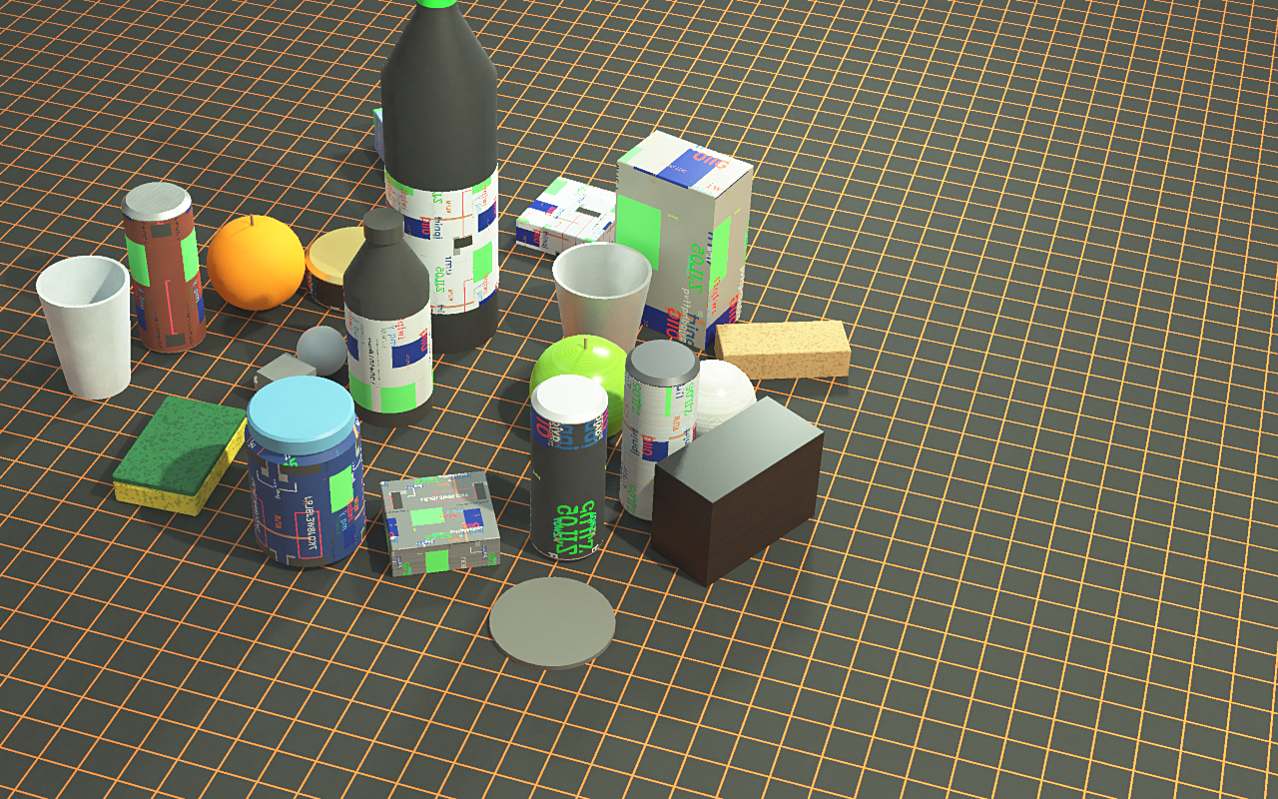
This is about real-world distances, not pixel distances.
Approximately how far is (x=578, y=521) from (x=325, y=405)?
19.4 cm

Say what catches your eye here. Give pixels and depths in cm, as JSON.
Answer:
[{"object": "box", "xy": [686, 233], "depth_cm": 158.7}]

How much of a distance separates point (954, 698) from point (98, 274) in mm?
728

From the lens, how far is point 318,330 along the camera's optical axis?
5.183ft

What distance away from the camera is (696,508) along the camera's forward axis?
139.1 cm

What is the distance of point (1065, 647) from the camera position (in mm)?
1392

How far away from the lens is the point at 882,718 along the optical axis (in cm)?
133.3

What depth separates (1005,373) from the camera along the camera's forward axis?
1.636 metres

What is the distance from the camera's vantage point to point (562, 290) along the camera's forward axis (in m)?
1.577

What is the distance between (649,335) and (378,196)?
1.027ft

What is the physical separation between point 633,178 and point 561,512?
0.316 metres

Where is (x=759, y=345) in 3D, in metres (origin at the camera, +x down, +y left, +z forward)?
(-0.044, -0.096, 1.609)

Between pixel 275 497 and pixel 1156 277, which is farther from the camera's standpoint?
pixel 1156 277

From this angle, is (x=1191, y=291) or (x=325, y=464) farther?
(x=1191, y=291)

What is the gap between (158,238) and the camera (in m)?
1.540

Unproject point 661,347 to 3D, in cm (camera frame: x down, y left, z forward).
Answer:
(-3.7, -1.6, 142.2)

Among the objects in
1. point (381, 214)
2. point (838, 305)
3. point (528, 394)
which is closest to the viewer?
point (381, 214)

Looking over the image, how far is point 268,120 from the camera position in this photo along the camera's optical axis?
1.903 m
